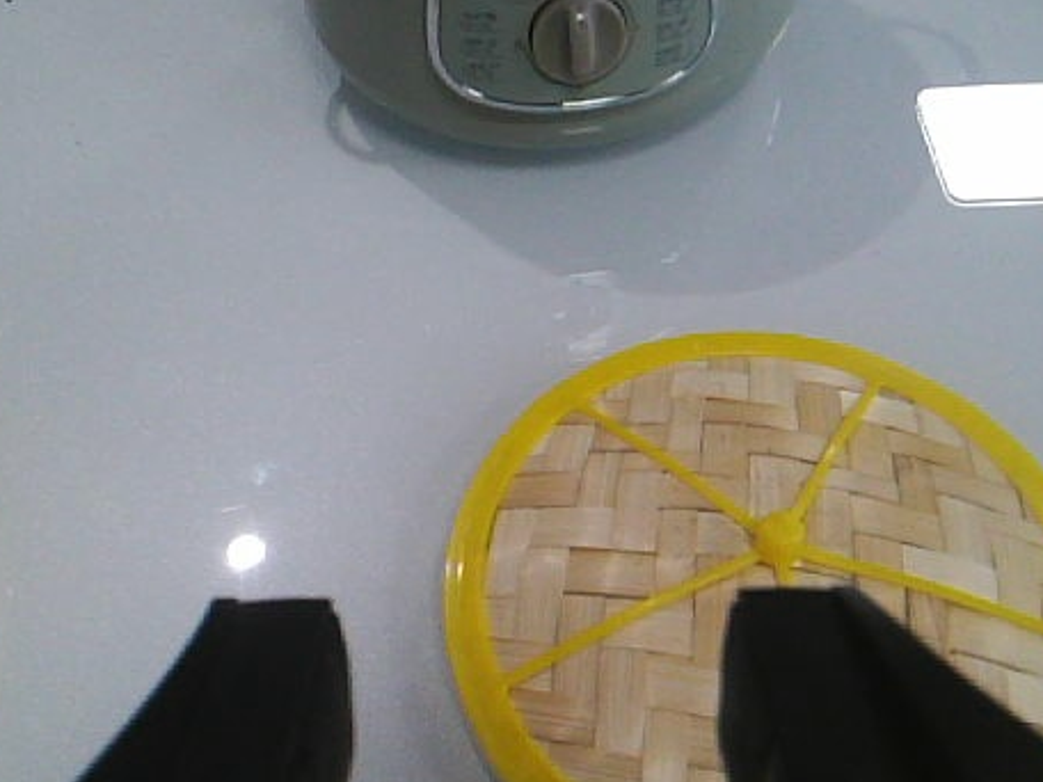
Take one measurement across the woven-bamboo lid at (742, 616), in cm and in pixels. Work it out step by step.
Physical size ≈ 21.9 cm
Edges: (483, 751), (1038, 464)
Apparent size = √((1038 - 483)² + (751 - 464)²) = 625 px
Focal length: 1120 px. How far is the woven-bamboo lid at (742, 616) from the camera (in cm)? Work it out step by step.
Distance = focal length × physical size / apparent size = 1120 × 21.9 / 625 = 39.2 cm
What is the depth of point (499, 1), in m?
0.45
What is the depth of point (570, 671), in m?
0.35
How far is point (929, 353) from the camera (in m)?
0.46
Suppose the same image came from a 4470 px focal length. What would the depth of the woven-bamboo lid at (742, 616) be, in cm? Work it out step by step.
Distance = focal length × physical size / apparent size = 4470 × 21.9 / 625 = 156.6 cm
